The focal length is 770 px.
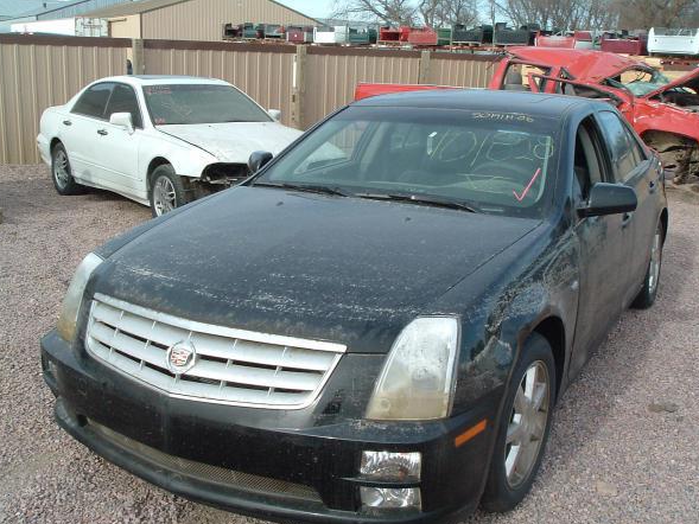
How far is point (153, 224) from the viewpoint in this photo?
351 cm

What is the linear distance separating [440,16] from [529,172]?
6298 centimetres

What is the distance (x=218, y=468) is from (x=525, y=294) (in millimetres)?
1277

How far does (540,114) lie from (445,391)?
2.06m

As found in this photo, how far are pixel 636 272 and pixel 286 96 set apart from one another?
32.8 ft

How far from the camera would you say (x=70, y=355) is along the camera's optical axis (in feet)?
9.67

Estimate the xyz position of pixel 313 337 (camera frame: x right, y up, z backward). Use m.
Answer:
(-0.12, -0.24, -2.49)

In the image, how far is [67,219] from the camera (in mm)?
8132

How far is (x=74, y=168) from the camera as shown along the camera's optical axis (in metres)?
9.04

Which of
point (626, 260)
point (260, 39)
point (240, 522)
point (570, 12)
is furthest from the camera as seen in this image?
point (570, 12)

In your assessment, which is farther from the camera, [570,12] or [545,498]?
[570,12]

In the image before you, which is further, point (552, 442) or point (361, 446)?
point (552, 442)

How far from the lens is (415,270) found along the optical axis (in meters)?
2.86

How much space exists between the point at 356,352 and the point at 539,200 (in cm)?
146

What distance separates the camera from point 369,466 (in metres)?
2.41

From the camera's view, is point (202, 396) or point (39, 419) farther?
point (39, 419)

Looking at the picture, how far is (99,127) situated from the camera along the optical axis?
28.2 feet

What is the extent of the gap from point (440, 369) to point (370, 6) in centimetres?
6518

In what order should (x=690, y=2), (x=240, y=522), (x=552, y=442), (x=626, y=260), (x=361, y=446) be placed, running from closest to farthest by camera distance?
1. (x=361, y=446)
2. (x=240, y=522)
3. (x=552, y=442)
4. (x=626, y=260)
5. (x=690, y=2)

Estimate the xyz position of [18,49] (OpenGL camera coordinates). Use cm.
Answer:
(-491, 316, -1145)

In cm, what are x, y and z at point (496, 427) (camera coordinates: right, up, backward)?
(51, -57, -262)

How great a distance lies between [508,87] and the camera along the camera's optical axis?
414 inches

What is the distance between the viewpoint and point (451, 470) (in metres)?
2.46
